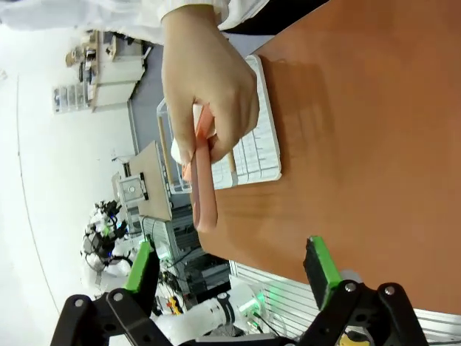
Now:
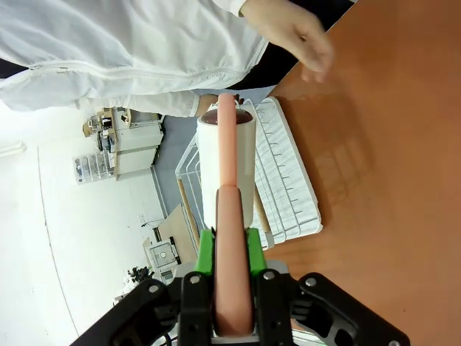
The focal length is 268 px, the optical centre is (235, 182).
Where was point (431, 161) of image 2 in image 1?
[380, 137]
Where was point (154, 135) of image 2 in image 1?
[136, 70]
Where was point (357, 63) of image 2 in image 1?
[334, 42]
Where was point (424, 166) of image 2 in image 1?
[373, 140]
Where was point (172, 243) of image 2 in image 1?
[142, 179]
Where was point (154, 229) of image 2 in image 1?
[124, 164]
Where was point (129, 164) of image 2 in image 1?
[107, 97]
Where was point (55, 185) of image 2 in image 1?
[32, 114]
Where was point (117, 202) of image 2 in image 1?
[90, 135]
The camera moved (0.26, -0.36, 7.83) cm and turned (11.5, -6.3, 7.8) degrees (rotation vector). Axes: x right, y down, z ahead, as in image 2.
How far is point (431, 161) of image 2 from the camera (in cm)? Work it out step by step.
Match in image 1: (380, 137)
Lens distortion: too large to triangulate
Depth ≈ 30.6 cm
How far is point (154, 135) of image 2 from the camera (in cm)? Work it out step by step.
Match in image 1: (136, 70)
Lens distortion: too large to triangulate
Depth ≈ 464.0 cm
